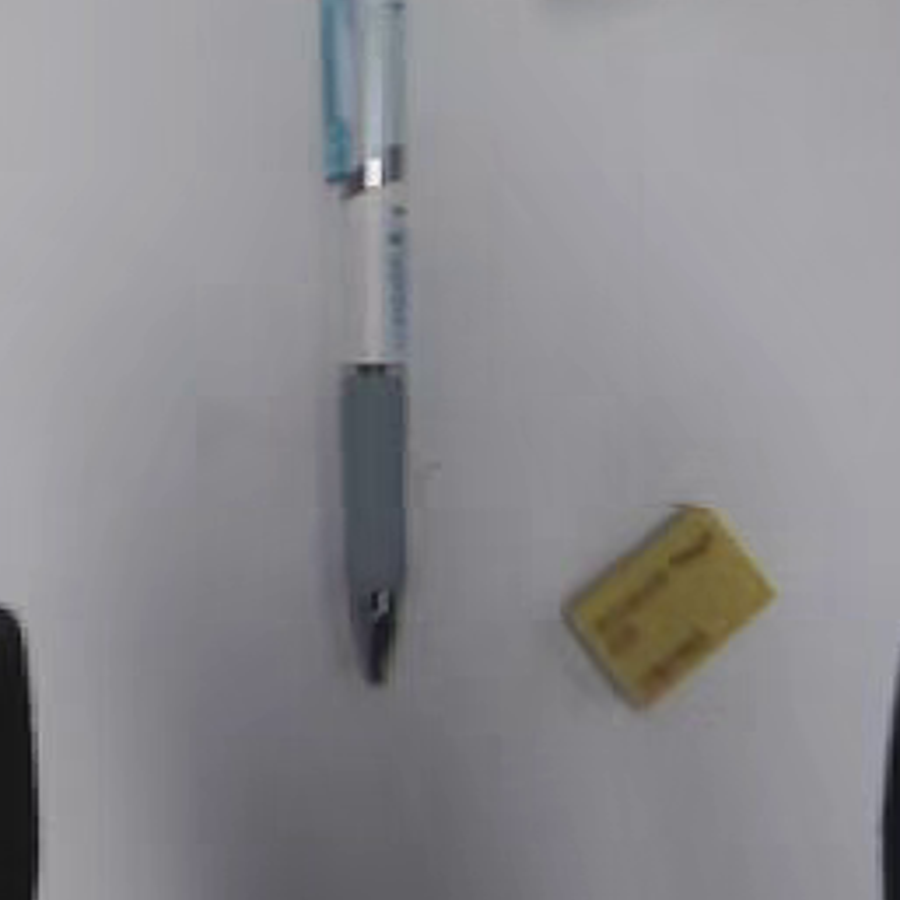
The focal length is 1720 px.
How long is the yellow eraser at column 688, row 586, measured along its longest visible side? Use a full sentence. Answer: From one end to the other, the yellow eraser at column 688, row 586 is roughly 0.03 m.
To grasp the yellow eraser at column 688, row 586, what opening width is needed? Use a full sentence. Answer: The width across the yellow eraser at column 688, row 586 works out to 0.02 m.
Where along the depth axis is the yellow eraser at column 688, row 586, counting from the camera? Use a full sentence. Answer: Looking through the camera, the yellow eraser at column 688, row 586 is about 0.30 m away.
